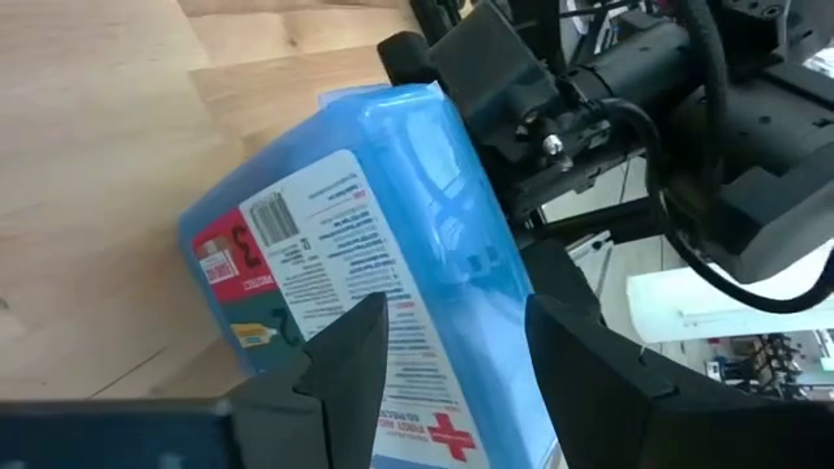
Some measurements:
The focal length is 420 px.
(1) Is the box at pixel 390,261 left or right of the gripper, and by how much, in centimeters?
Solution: I'd say 2.0 cm to the left.
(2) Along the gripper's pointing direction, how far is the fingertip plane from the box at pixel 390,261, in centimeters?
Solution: Around 2.4 cm to go.
